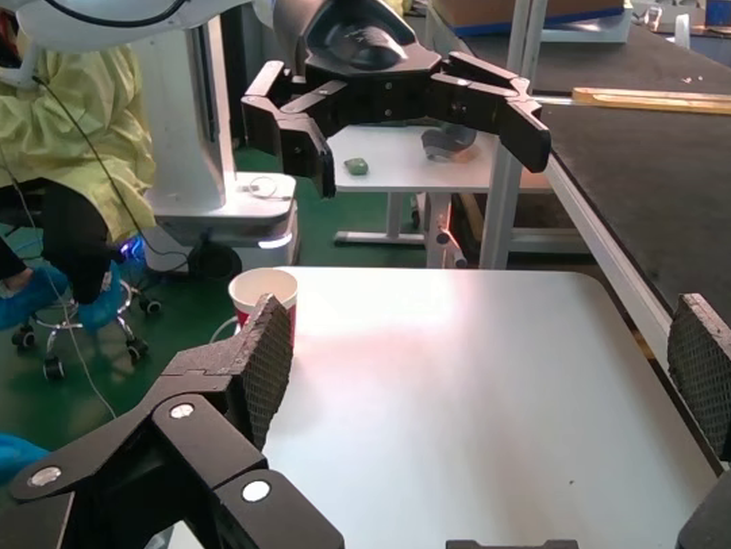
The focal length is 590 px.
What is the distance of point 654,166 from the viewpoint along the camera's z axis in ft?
2.574

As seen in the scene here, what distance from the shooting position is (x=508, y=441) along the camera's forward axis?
2.187 ft

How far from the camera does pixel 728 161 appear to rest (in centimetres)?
80.1

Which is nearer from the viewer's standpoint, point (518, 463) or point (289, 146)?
point (289, 146)

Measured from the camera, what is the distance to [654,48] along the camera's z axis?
1505 millimetres

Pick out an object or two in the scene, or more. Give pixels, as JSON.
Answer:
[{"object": "paper cup", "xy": [264, 285]}]

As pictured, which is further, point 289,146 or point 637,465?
point 637,465

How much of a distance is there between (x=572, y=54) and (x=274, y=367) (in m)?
1.494

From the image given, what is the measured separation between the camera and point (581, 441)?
25.99 inches

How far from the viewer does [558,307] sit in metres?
0.880

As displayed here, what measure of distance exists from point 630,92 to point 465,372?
675 mm

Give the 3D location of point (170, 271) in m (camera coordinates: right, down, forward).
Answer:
(-0.727, -0.012, 2.336)

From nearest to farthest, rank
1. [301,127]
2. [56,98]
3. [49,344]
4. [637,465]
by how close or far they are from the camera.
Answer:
[301,127], [637,465], [56,98], [49,344]

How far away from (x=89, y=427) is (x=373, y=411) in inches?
54.21

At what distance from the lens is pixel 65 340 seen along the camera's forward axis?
2.145m

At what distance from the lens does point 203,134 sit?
2043mm

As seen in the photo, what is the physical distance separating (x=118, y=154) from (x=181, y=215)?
0.537m

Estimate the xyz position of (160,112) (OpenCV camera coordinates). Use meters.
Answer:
(-0.651, -0.518, 1.981)
